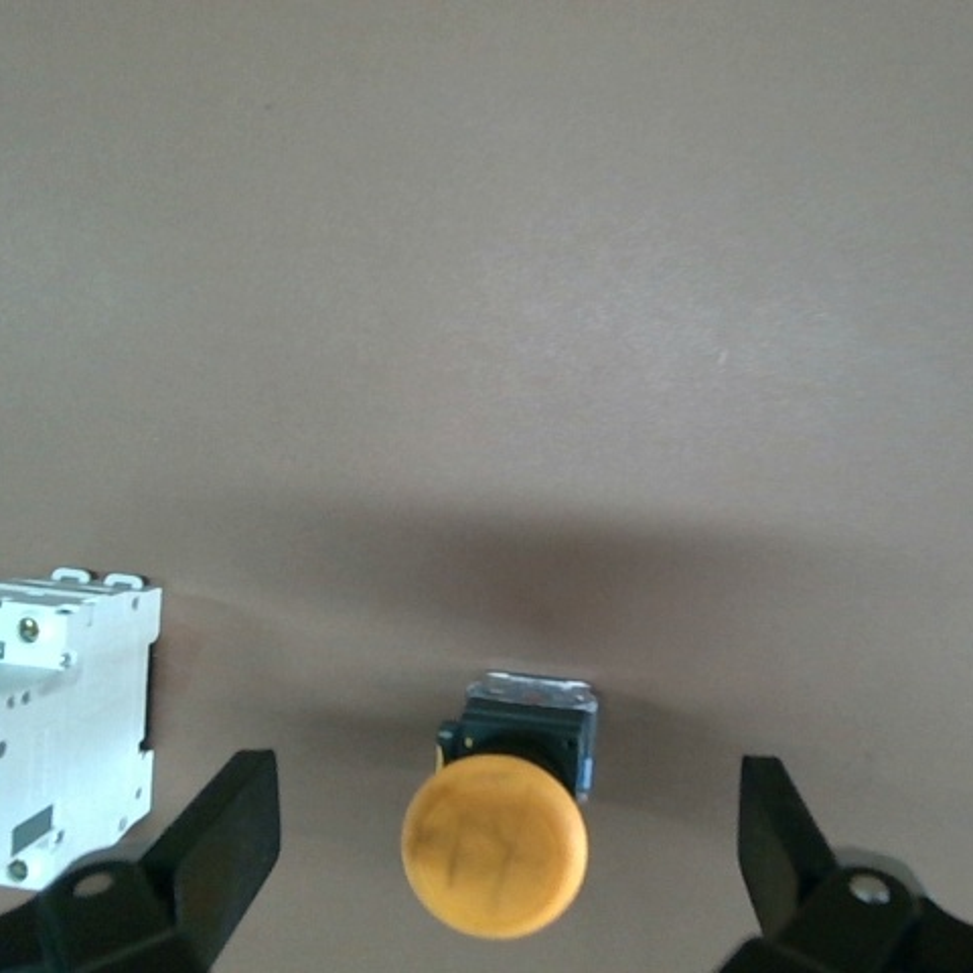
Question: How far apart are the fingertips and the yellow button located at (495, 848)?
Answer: 1.5 cm

